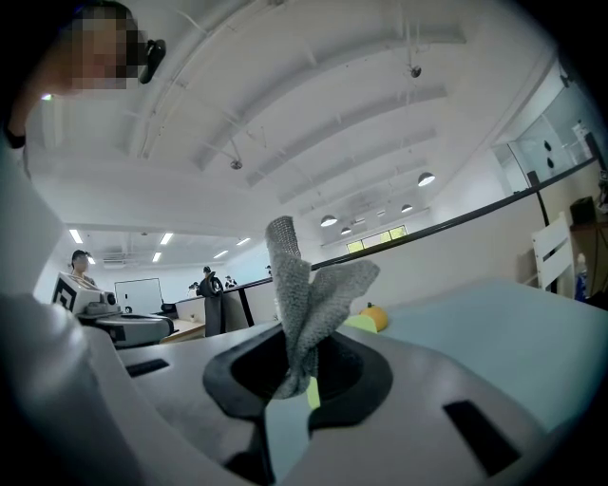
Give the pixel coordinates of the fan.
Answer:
[359, 325]

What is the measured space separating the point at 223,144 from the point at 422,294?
3161mm

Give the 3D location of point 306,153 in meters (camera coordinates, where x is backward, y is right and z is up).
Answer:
(-3.096, 0.063, 2.279)

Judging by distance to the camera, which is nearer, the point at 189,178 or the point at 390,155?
the point at 189,178

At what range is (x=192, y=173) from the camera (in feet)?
7.15

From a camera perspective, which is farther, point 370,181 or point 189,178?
point 370,181

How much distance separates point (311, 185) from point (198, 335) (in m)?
4.43

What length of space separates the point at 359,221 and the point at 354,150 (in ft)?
10.21

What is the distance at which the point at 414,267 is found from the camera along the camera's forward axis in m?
0.47

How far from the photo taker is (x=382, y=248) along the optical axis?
1.748 ft

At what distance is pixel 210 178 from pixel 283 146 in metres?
1.73

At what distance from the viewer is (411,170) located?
3895mm

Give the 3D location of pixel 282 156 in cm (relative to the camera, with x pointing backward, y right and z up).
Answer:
(-298.4, -49.0, 212.7)

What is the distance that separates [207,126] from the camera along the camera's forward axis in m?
1.65

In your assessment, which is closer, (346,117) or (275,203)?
(346,117)

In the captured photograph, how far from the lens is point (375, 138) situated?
292.8cm

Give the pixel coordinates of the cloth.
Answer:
(307, 294)

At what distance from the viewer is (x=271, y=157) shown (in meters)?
2.91

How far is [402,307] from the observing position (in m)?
0.48
